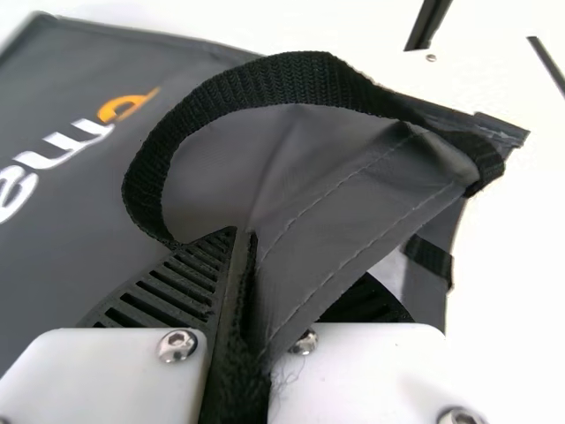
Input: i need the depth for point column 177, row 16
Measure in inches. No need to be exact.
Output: 16 in
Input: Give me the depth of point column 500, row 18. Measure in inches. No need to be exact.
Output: 20 in
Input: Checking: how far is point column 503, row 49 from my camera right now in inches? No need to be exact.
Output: 20 in
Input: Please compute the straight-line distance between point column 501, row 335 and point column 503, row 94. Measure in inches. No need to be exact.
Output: 13 in
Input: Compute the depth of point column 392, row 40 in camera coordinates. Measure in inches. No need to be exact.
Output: 19 in
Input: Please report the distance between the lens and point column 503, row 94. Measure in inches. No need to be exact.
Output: 18 in
